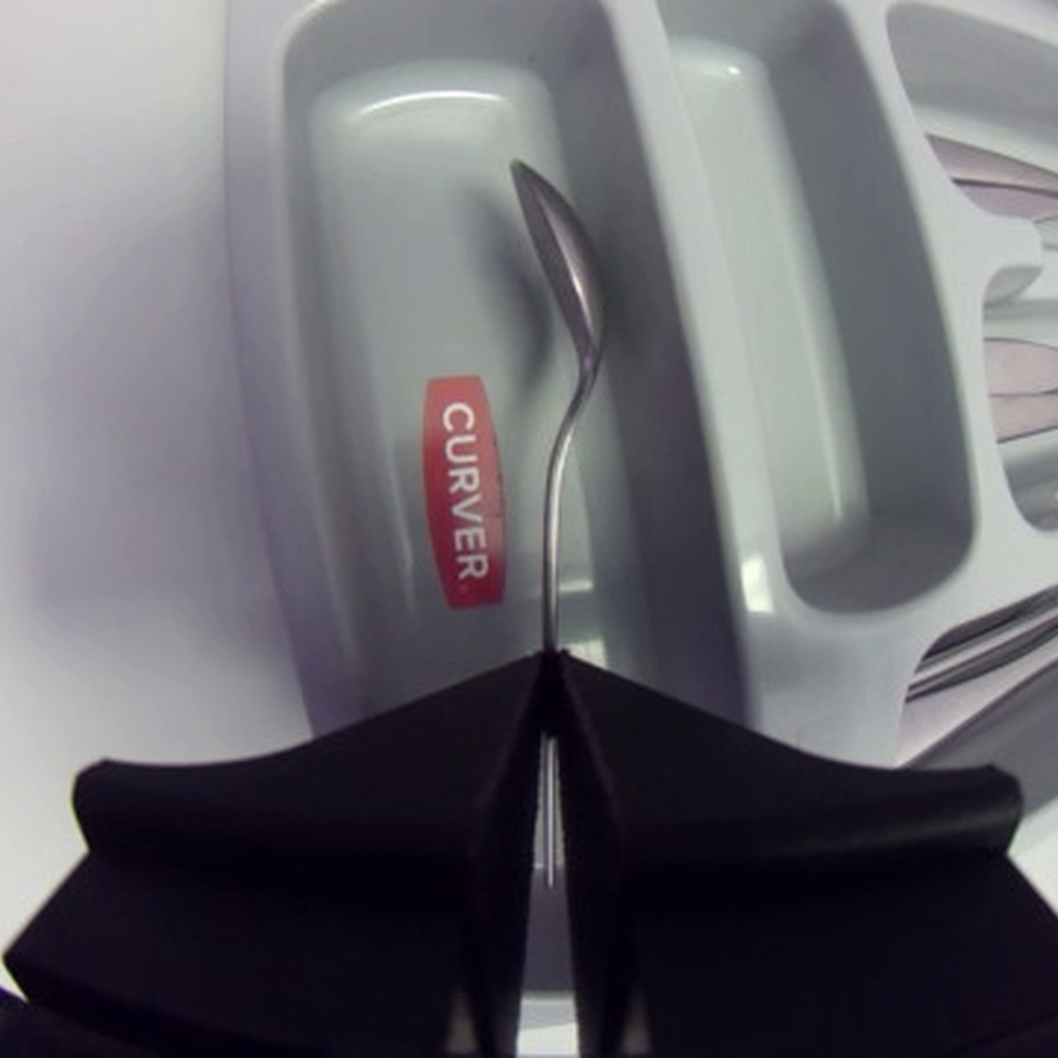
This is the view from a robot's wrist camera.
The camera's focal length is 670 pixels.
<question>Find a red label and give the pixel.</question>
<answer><462, 489></answer>
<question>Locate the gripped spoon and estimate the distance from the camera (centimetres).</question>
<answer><580, 289>, 11 cm</answer>
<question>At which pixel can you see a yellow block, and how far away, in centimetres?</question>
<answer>no yellow block in view</answer>
